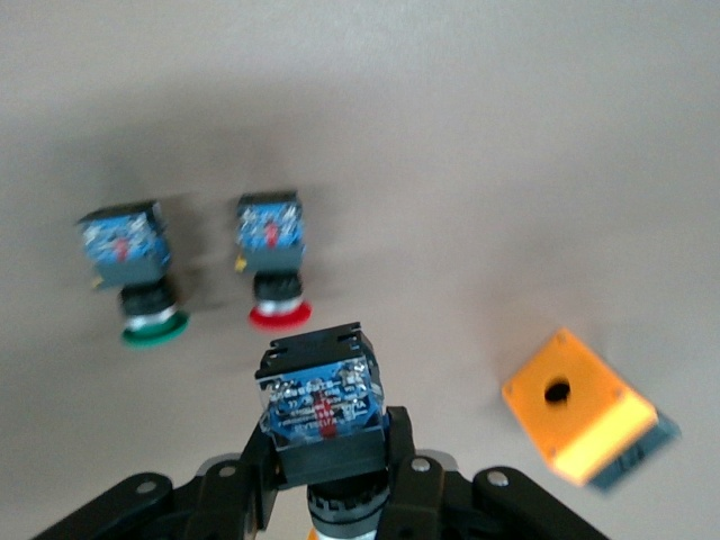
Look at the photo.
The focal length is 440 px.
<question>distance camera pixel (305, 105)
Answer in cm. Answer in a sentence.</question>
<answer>The depth is 23.8 cm.</answer>
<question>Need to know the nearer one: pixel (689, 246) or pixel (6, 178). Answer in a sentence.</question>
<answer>Pixel (6, 178) sits closer.</answer>
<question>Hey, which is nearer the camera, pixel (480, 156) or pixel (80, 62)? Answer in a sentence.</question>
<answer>It's pixel (80, 62).</answer>
